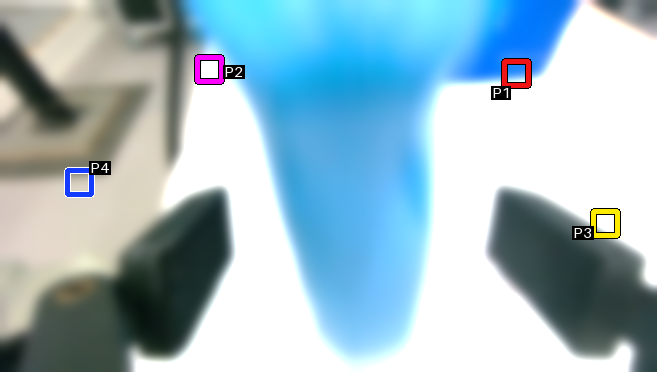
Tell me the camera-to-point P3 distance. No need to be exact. 24 cm
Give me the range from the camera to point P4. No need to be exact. 128 cm
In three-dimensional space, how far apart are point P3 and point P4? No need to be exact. 155 cm
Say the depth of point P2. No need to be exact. 41 cm
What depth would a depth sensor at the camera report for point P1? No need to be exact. 36 cm
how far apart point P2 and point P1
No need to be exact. 35 cm
